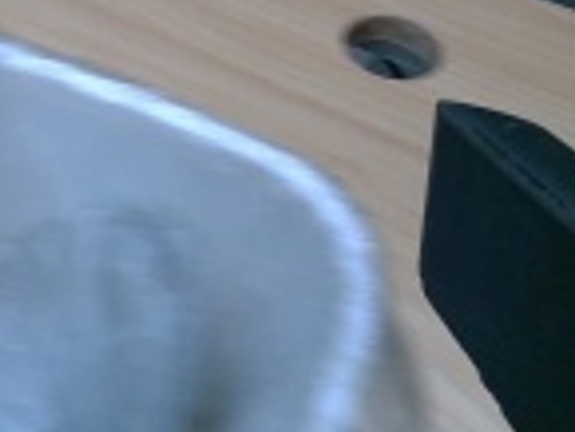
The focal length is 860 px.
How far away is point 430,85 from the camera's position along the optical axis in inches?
16.81

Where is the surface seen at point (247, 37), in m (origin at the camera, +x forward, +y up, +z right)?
(0.431, 0.090, -0.021)

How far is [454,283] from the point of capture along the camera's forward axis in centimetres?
10.3

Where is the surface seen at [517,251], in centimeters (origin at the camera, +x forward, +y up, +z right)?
(9.0, -0.3, 2.2)

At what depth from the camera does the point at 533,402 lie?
8.9 centimetres

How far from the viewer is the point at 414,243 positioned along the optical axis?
0.367m

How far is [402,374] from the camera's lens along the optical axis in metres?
0.329

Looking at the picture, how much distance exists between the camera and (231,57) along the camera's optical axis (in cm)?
41.9

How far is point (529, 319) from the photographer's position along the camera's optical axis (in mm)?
89

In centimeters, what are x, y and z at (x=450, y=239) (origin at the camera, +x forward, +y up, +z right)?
(10.3, -0.2, 1.8)

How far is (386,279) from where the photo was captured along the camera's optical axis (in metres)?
0.354

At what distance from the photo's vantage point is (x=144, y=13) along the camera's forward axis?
43.1 cm
